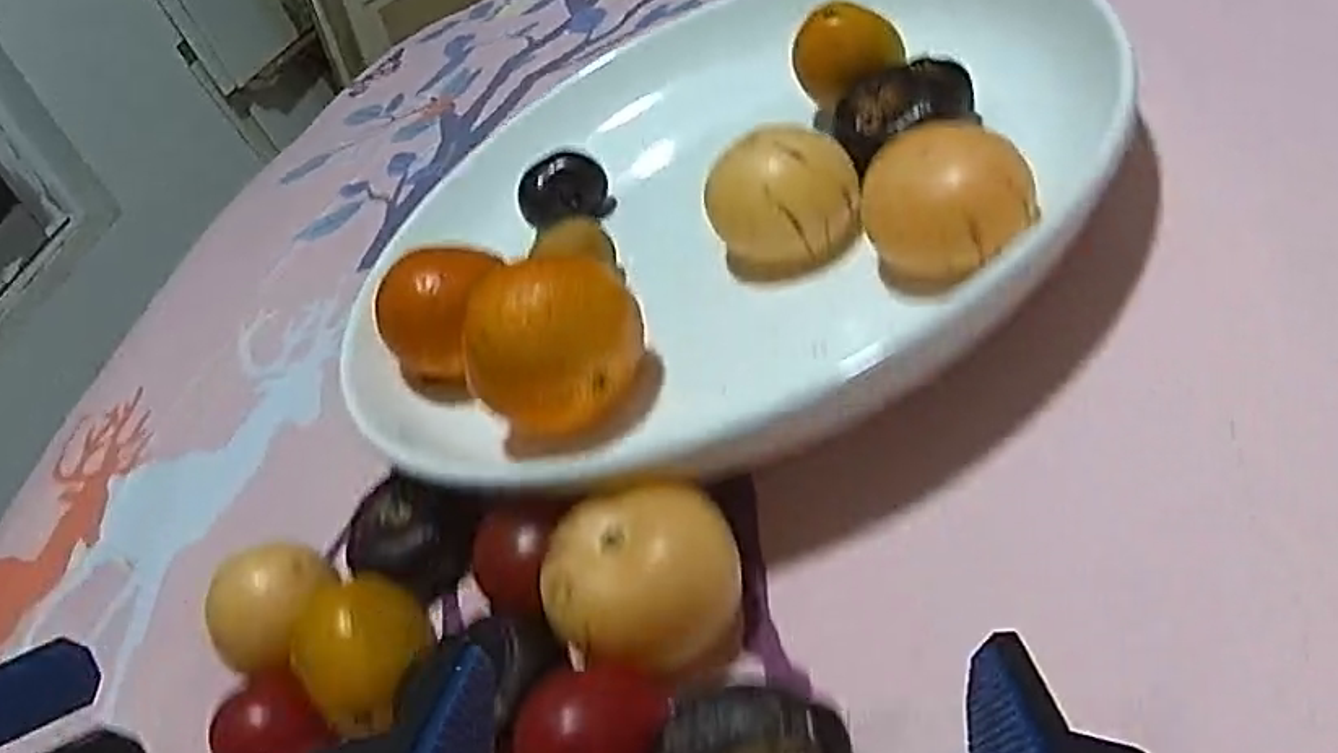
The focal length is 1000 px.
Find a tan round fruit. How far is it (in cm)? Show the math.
Position in the image: (642, 573)
Opposite edges: (545, 606), (738, 558)
Size in pixels = sqrt((738 - 545)**2 + (606 - 558)**2) = 199 px
Actual size ~ 4.0 cm
Distance = focal length * actual size / size in pixels = 1000 * 4.0 / 199 = 20.1 cm
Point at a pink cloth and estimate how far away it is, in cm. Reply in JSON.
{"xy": [1275, 470], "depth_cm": 17.4}
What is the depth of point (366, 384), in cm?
28.7
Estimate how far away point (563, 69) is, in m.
0.51
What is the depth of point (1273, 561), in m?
0.16
